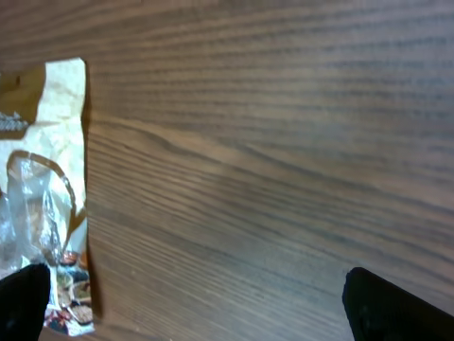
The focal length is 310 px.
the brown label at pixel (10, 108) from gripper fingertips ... 24.2 centimeters
